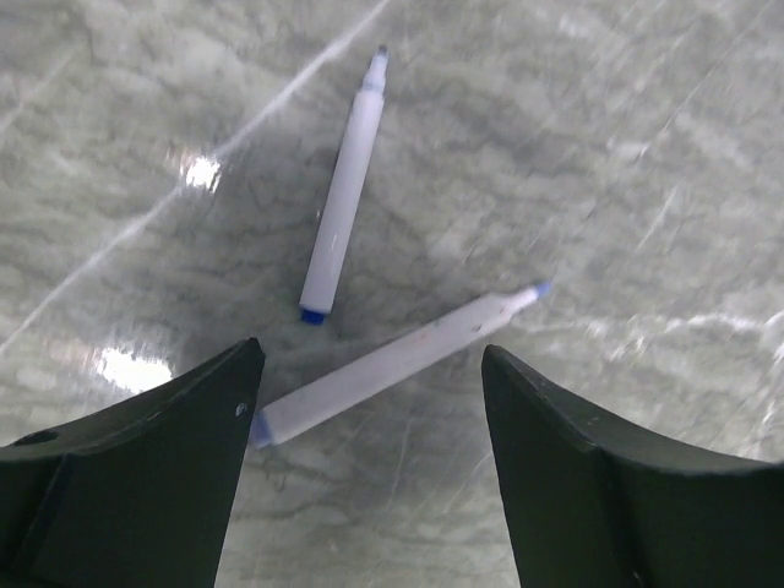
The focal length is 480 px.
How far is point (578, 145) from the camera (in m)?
0.17
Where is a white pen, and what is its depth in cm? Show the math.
Location: (349, 174)
Edge pixels: (311, 323), (382, 45)
Apparent size = sqrt((382 - 311)^2 + (323 - 45)^2) = 287 px
True size: about 8.7 cm
Distance = focal length * true size / apparent size = 480 * 8.7 / 287 = 14.6 cm
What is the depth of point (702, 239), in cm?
18.7
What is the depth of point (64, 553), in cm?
6.4
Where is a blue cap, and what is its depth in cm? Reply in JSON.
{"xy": [311, 317], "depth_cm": 14.9}
